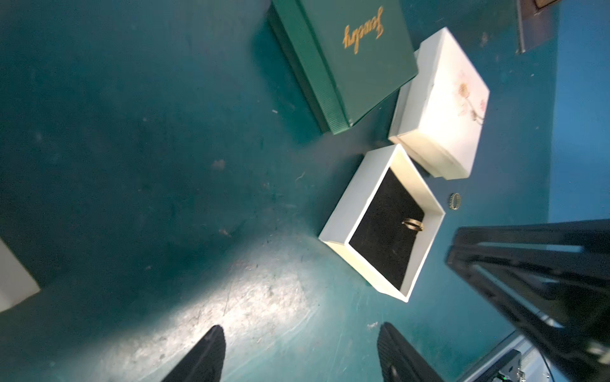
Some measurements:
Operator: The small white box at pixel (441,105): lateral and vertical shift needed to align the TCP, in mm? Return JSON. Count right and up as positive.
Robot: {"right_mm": 115, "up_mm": 76}
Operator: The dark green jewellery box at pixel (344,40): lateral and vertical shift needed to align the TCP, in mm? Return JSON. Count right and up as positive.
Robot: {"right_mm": 26, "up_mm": 111}
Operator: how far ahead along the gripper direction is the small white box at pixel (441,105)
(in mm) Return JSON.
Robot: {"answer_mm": 128}
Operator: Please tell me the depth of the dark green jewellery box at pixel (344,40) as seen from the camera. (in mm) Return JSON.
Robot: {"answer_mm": 128}
